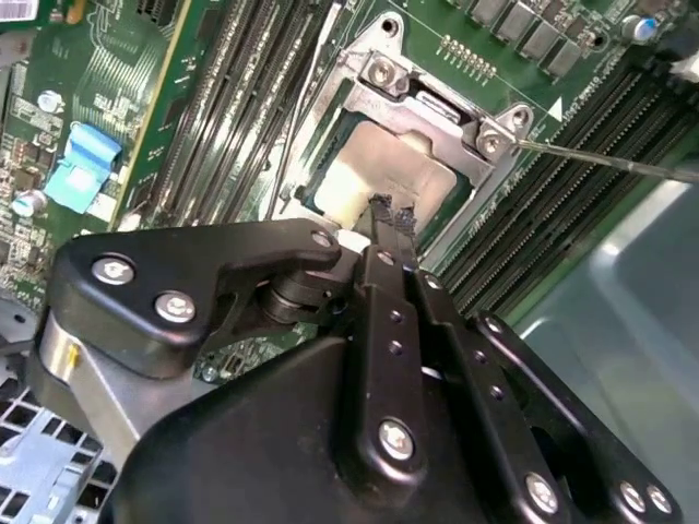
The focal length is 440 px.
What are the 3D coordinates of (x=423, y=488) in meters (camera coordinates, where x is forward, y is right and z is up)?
(0.065, 0.011, -0.035)

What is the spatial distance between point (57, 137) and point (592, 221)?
210 millimetres

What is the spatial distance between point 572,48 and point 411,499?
0.461 ft

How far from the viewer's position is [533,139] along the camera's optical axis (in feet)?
0.519

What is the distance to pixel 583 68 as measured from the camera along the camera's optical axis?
0.476 ft

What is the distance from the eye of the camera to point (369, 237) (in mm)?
145

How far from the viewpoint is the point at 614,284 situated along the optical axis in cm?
16.8

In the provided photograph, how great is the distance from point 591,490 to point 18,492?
247 mm

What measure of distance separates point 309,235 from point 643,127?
12.8 centimetres

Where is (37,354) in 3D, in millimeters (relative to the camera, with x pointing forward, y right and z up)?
(76, -55, -17)

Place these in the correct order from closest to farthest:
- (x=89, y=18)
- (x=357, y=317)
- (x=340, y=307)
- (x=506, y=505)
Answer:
(x=506, y=505) → (x=357, y=317) → (x=340, y=307) → (x=89, y=18)

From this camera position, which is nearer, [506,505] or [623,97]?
[506,505]

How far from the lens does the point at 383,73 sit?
0.468 feet

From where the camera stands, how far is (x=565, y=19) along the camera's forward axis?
137 mm

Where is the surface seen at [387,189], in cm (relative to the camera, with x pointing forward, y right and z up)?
(16.2, 1.5, 2.6)

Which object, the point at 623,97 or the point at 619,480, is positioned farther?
the point at 623,97

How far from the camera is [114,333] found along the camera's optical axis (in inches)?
2.58

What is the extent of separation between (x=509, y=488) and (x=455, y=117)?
0.396 feet

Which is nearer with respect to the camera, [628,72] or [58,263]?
[58,263]

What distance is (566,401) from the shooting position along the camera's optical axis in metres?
0.101

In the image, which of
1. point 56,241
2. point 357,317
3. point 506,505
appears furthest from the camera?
point 56,241

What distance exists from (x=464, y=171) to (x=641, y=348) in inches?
3.34

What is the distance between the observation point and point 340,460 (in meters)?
0.062
